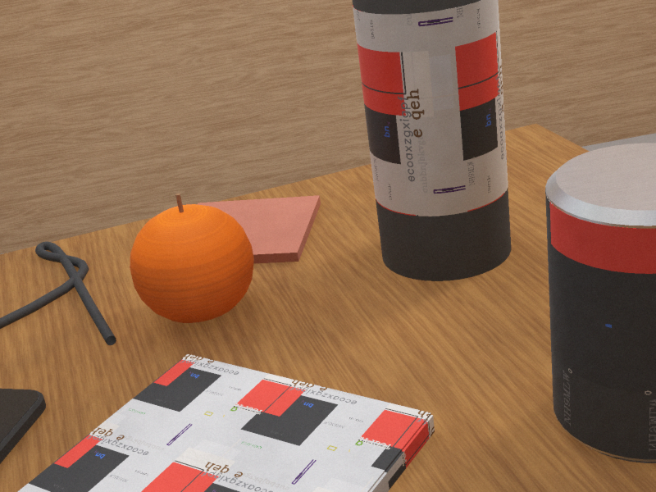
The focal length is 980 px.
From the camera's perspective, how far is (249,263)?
20.76 inches

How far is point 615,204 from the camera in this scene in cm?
34.9

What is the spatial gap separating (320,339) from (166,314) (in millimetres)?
84

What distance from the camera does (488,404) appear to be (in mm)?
437

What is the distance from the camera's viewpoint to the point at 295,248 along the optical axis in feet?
1.949

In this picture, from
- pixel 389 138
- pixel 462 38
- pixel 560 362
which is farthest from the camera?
pixel 389 138

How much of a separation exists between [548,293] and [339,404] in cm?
14.6

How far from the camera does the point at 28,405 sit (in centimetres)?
47.0

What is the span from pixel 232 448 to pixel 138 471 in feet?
0.131

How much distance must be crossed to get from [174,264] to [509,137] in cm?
33.1

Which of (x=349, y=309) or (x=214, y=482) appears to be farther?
(x=349, y=309)

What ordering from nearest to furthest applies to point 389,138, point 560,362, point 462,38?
point 560,362 < point 462,38 < point 389,138

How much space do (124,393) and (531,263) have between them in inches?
9.22

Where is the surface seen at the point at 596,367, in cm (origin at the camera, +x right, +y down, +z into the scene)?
(10.3, 4.7, 37.5)

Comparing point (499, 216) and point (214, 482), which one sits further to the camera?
point (499, 216)

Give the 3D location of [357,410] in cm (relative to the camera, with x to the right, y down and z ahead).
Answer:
(1.3, 7.2, 42.9)

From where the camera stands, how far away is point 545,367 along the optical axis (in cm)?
45.7

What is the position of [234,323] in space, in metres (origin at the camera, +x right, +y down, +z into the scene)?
(-0.051, 0.042, 0.533)

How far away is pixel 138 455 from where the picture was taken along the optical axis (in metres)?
0.420

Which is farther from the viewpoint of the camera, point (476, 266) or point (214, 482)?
point (476, 266)

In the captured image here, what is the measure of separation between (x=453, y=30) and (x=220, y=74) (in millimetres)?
2397

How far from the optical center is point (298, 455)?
406 millimetres

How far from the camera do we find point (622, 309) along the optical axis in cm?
35.7
